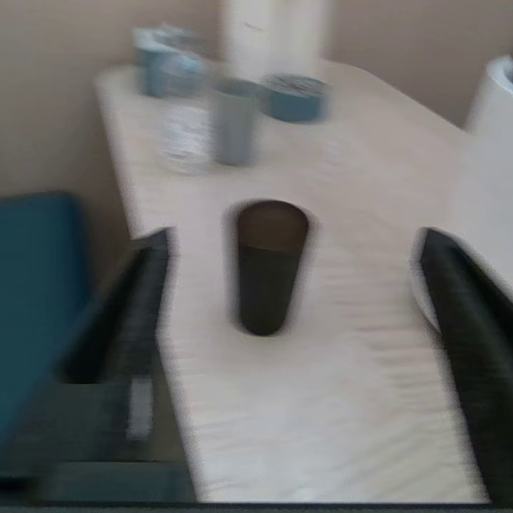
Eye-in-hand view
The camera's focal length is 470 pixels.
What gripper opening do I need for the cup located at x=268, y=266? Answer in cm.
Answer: 6 cm
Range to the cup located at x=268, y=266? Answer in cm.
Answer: 40 cm
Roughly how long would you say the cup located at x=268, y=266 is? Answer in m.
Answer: 0.13 m
